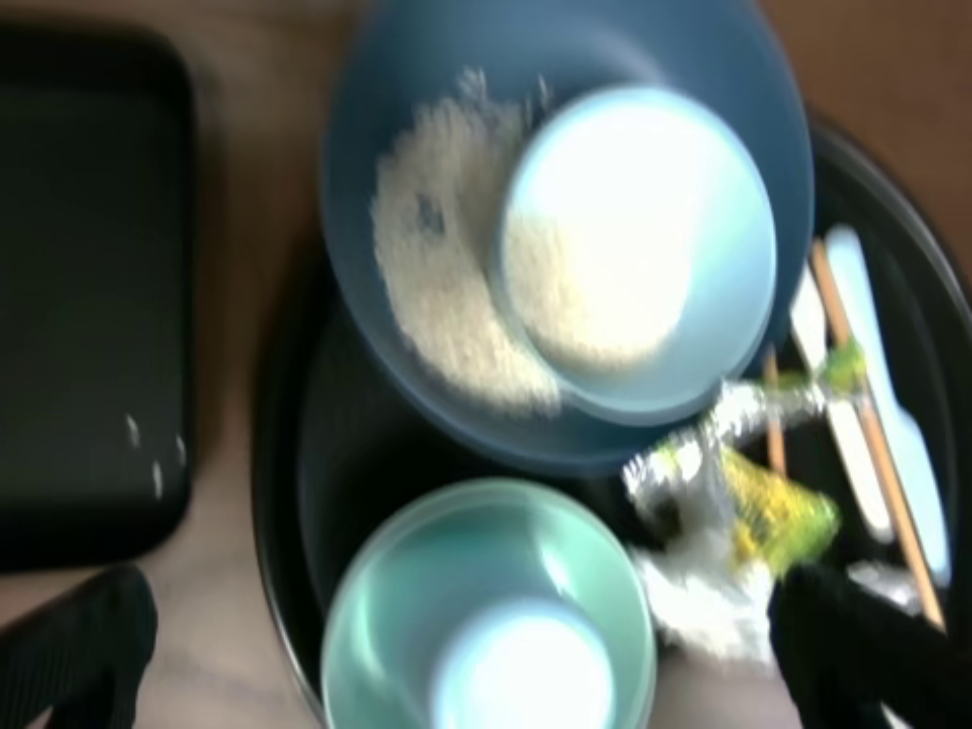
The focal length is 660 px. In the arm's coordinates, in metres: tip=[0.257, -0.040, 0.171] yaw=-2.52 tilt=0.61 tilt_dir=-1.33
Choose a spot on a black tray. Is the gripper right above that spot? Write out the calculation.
Black tray: pixel (349, 454)
Where the gripper would land: (351, 494)
Error right in the image ≈ -0.001 m
Error up in the image ≈ 0.017 m
Image right, in the arm's axes = (cos(yaw), sin(yaw)) = (cos(-2.52), sin(-2.52)) = (-0.813, -0.582)
Image up, in the arm's axes = (-sin(yaw), cos(yaw)) = (0.582, -0.813)
Move = error right × image right + error up × image up = -0.001 × (-0.813, -0.582) + 0.017 × (0.582, -0.813) = (0.011, -0.013) m
Goal = tip + move = (0.257, -0.040) + (0.011, -0.013) = (0.268, -0.053) m
Length of the move = √(0.011² + (-0.013)²) = 0.017 m
Lined up (within 0.02 m)? 0.017 < 0.02, so yes
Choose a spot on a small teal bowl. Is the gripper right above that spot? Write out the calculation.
Small teal bowl: pixel (489, 596)
Where the gripper would land: (351, 494)
Error right in the image ≈ 0.036 m
Error up in the image ≈ -0.025 m
Image right, in the arm's axes = (cos(yaw), sin(yaw)) = (cos(-2.52), sin(-2.52)) = (-0.813, -0.582)
Image up, in the arm's axes = (-sin(yaw), cos(yaw)) = (0.582, -0.813)
Move = error right × image right + error up × image up = 0.036 × (-0.813, -0.582) + (-0.025) × (0.582, -0.813) = (-0.044, -0.001) m
Goal = tip + move = (0.257, -0.040) + (-0.044, -0.001) = (0.213, -0.041) m
Length of the move = √((-0.044)² + (-0.001)²) = 0.044 m
Lined up (within 0.02 m)? 0.044 ≥ 0.02, so no
